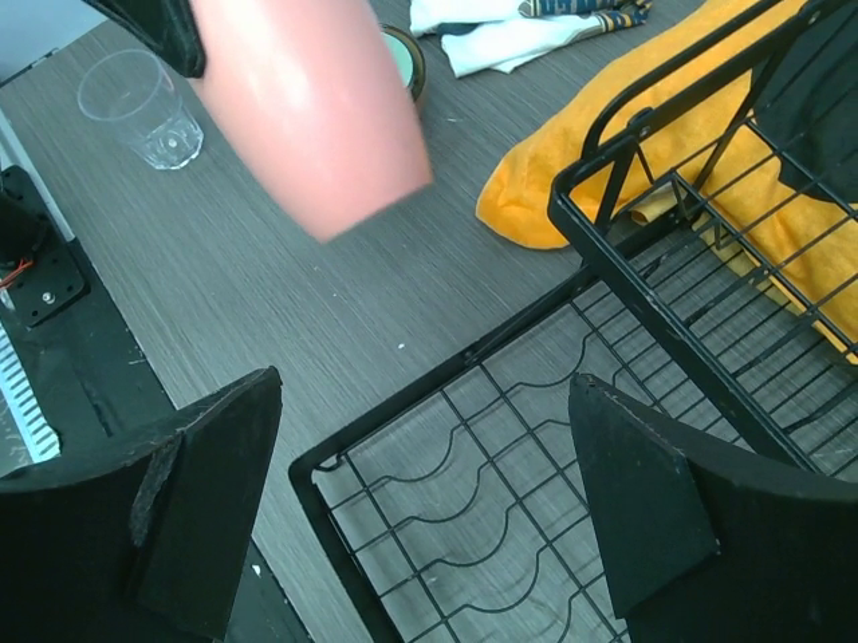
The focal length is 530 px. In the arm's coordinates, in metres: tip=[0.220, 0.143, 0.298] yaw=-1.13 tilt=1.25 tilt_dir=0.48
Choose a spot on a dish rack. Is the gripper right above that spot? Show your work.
Dish rack: at (445, 503)
Going straight down, the gripper lands at: (466, 474)
Gap right in the picture ≈ -0.016 m
Gap up in the picture ≈ -0.020 m
Picture right, in the arm's axes = (cos(yaw), sin(yaw)) = (cos(-1.13), sin(-1.13)) = (0.427, -0.904)
Picture up, in the arm's axes = (-sin(yaw), cos(yaw)) = (0.904, 0.427)
Move = gap right · picture right + gap up · picture up = -0.016 · (0.427, -0.904) + (-0.020) · (0.904, 0.427) = (-0.025, 0.006) m
Target = tip + move = (0.220, 0.143) + (-0.025, 0.006) = (0.195, 0.149) m
Length of the move = √((-0.025)² + 0.006²) = 0.026 m
Lined up (within 0.02 m)? 0.026 ≥ 0.02, so no
